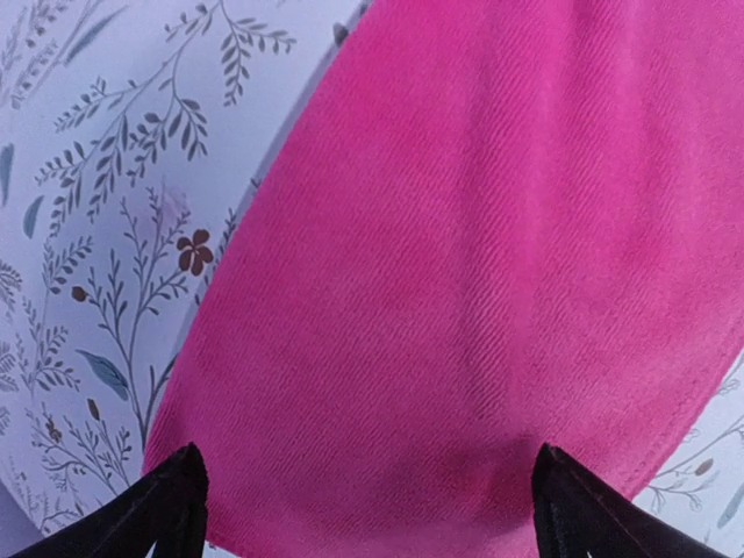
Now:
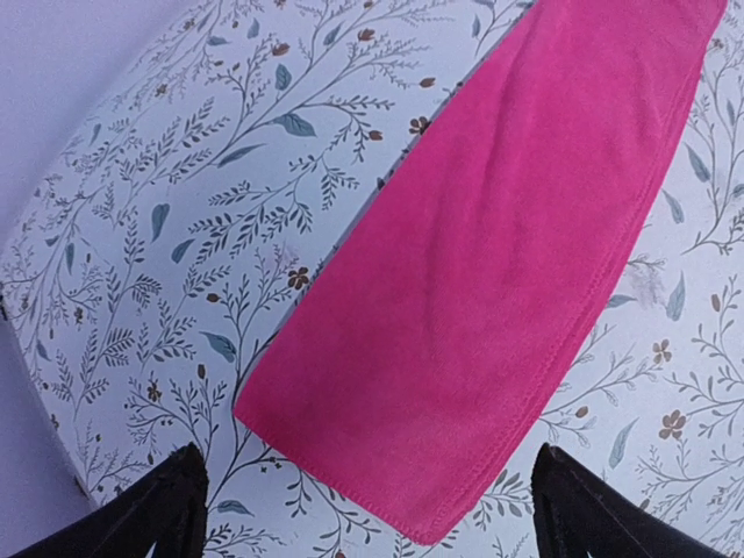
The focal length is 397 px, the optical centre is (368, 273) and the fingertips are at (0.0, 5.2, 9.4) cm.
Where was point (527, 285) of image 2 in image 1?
[668, 265]
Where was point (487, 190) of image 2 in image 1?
[587, 46]
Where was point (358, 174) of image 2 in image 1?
[293, 24]
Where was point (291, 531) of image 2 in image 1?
out of view
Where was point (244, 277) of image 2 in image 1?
[112, 255]
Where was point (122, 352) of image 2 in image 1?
[9, 374]
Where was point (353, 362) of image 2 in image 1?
[317, 420]
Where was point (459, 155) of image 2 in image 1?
out of view
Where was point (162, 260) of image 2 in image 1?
[15, 236]
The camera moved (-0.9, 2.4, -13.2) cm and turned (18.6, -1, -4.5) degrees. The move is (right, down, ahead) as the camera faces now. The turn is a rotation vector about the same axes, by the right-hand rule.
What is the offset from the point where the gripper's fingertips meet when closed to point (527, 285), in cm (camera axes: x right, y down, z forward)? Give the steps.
In image 1: (668, 265)
Lens distortion: too large to triangulate
Estimated depth ≈ 21.0 cm
Right of the camera ≈ 8.9 cm
Down from the camera ≈ 0.7 cm
From the fingertips = (right, down, depth) - fingertips = (8.9, 0.7, 21.0) - (0.0, 5.2, 9.4) = (8.9, -4.5, 11.6) cm
Is that point where the fingertips would close? no
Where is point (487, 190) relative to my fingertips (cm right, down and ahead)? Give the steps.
In image 1: (587, 46)
Lens distortion: too large to triangulate
Estimated depth ≈ 22.6 cm
Right of the camera ≈ 7.1 cm
Down from the camera ≈ -5.0 cm
From the fingertips = (right, down, depth) - fingertips = (7.1, -5.0, 22.6) - (0.0, 5.2, 9.4) = (7.1, -10.2, 13.2) cm
Is that point where the fingertips would close? no
